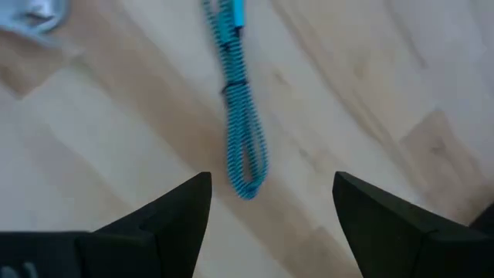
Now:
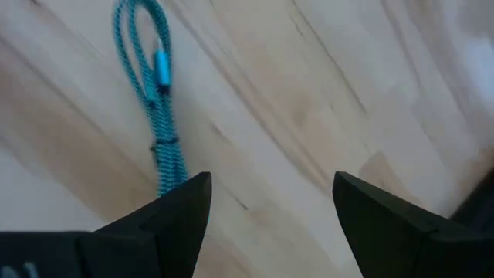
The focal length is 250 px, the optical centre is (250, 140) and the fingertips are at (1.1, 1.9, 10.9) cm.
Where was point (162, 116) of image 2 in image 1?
[234, 57]
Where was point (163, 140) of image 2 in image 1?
[234, 82]
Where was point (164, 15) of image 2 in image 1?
out of view
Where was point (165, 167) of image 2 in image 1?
[235, 110]
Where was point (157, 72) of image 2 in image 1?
[233, 11]
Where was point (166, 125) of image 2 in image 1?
[237, 66]
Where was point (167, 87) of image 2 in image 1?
[240, 28]
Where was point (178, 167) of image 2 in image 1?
[247, 111]
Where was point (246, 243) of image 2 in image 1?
[306, 192]
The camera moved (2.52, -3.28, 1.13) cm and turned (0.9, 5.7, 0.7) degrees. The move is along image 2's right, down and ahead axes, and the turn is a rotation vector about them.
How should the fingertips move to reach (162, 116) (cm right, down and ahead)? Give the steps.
Same point in image 1: (234, 57)
Lens distortion: small
With the camera's turn undone = (234, 57) rotated by (-0.9, -5.7, -0.7) degrees = (208, 61)
Parallax in y = 61 - 116 = -55 px
Pixels from centre = 61 - 140 = -79 px
Depth = (focal length · move down - pixels from centre · move ahead) / parallax = (250 · (-3.28) - (-79) · 1.13) / (-55) = (-820 - (-89.27)) / (-55) = -730.73 / (-55) = 13.3 cm
Right of the camera = (x - centre x) · depth / focal length = (162 - 250) · 13.3 / 250 = -4.7 cm
Down from the camera = (y - centre y) · depth / focal length = (116 - 140) · 13.3 / 250 = -1.3 cm
From the fingertips = (right, down, depth) - fingertips = (-4.7, -1.3, 13.3) - (1.1, 1.9, 10.9) = (-5.8, -3.2, 2.4) cm
Between the fingers? no
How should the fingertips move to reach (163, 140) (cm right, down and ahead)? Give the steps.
Same point in image 1: (234, 82)
Lens distortion: small
With the camera's turn undone = (234, 82) rotated by (-0.9, -5.7, -0.7) degrees = (208, 86)
Parallax in y = 86 - 140 = -54 px
Pixels from centre = 86 - 140 = -54 px
Depth = (focal length · move down - pixels from centre · move ahead) / parallax = (250 · (-3.28) - (-54) · 1.13) / (-54) = (-820 - (-61.02)) / (-54) = -758.98 / (-54) = 14.1 cm
Right of the camera = (x - centre x) · depth / focal length = (163 - 250) · 14.1 / 250 = -4.9 cm
Down from the camera = (y - centre y) · depth / focal length = (140 - 140) · 14.1 / 250 = 0.0 cm
From the fingertips = (right, down, depth) - fingertips = (-4.9, 0.0, 14.1) - (1.1, 1.9, 10.9) = (-6.0, -1.9, 3.2) cm
Between the fingers? no
